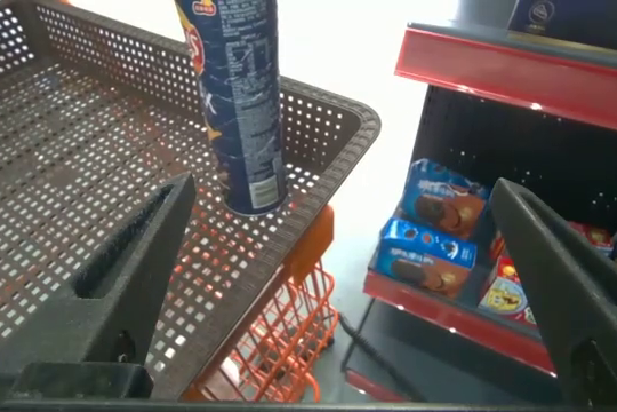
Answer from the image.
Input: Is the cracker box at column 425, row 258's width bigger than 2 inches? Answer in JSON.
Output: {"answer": true}
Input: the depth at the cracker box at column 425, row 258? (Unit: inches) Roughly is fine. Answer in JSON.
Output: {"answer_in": 23}
